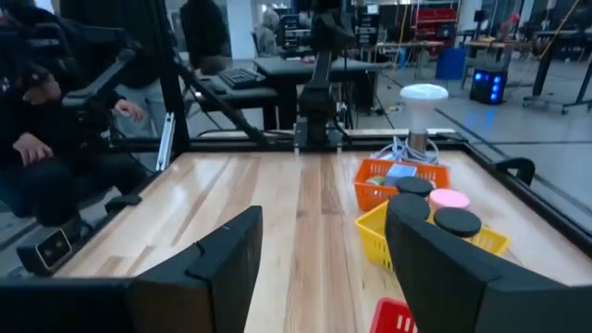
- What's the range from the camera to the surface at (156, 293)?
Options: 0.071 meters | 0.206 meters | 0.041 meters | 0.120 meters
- 0.041 meters
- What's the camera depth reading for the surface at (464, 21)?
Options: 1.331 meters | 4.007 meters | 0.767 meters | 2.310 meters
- 4.007 meters
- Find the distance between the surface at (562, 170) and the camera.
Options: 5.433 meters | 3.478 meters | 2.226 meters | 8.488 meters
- 2.226 meters
